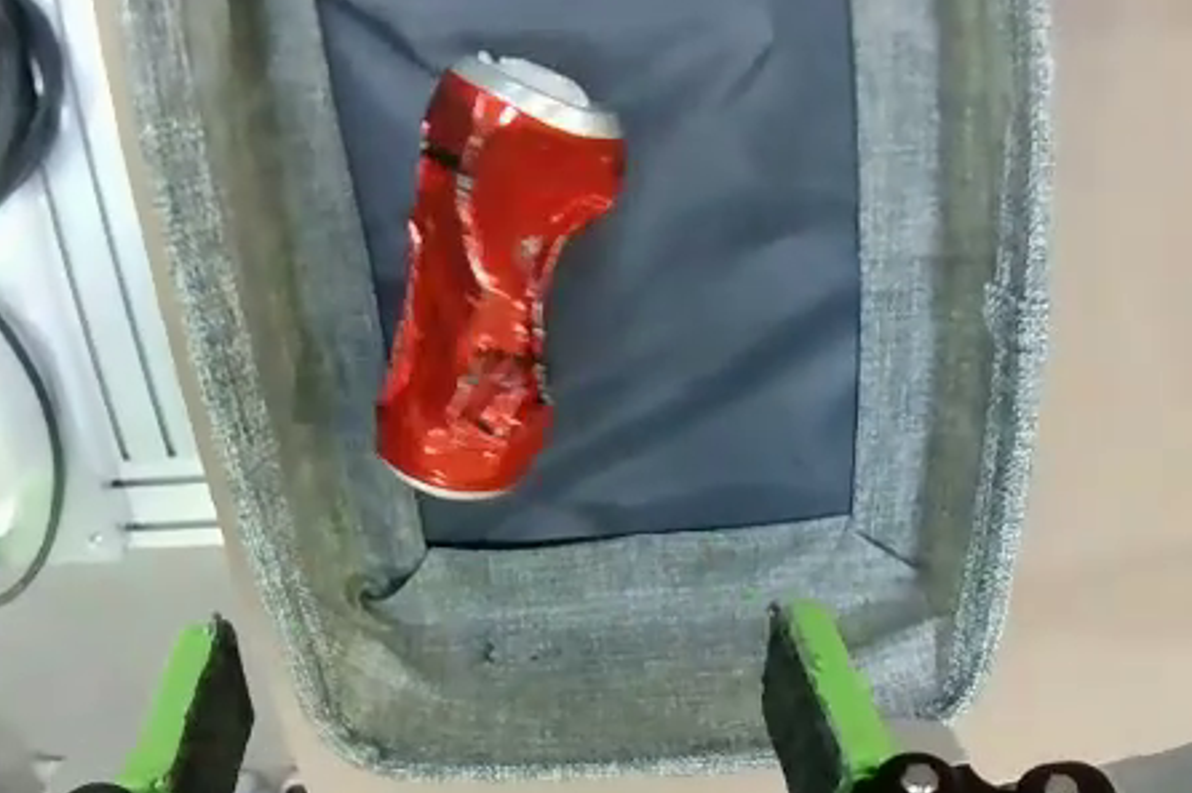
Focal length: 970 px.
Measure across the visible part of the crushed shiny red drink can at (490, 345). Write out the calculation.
Physical size ≈ 13.0 cm
Edges: (466, 497), (536, 64)
Size in pixels = √((536 − 466)² + (497 − 64)²) = 439 px
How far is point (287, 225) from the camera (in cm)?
30.7
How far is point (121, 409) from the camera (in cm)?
52.6
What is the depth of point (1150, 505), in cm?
32.8
